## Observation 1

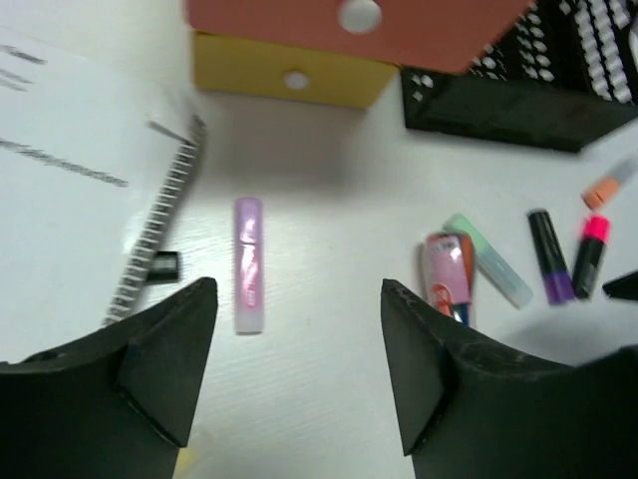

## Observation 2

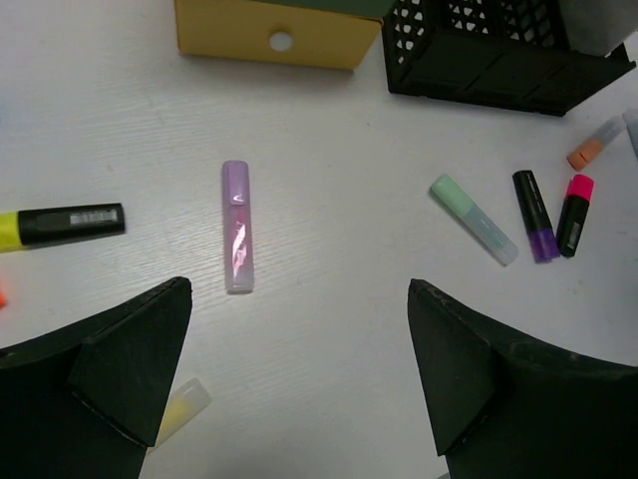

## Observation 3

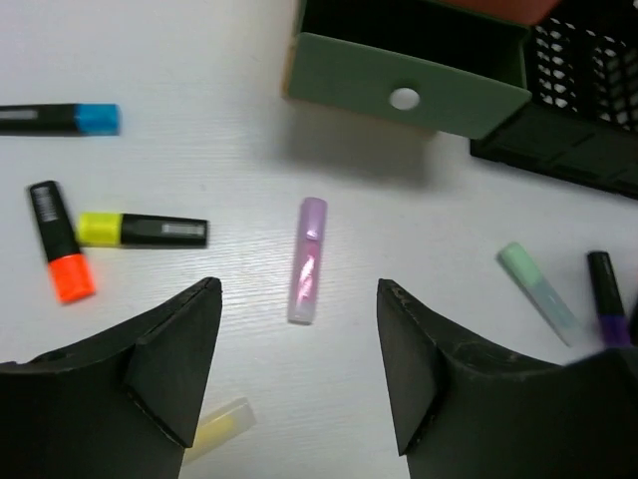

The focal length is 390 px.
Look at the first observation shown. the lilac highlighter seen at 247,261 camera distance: 33.2 cm
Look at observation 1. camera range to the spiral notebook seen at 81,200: 29.7 cm
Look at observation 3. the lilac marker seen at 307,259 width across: 2.4 cm
